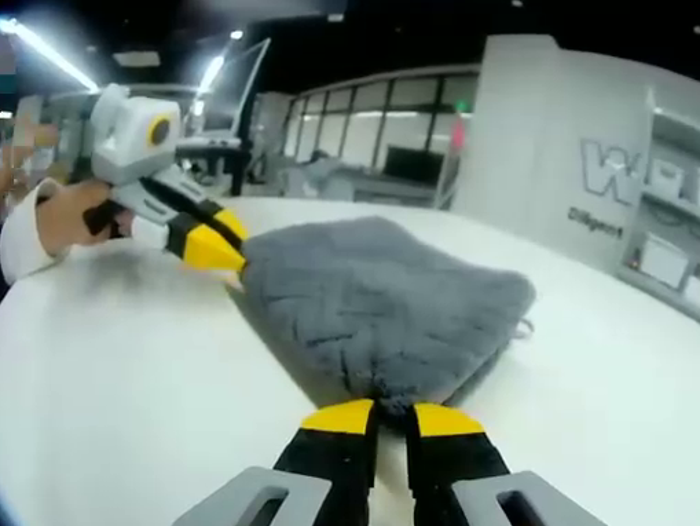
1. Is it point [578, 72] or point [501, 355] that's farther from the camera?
point [578, 72]
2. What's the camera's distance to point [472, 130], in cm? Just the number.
272.3
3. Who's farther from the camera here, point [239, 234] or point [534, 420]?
point [239, 234]
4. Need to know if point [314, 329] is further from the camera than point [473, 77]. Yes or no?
no
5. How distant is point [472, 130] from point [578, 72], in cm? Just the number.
139.2
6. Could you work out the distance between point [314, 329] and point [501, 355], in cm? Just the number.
16.3
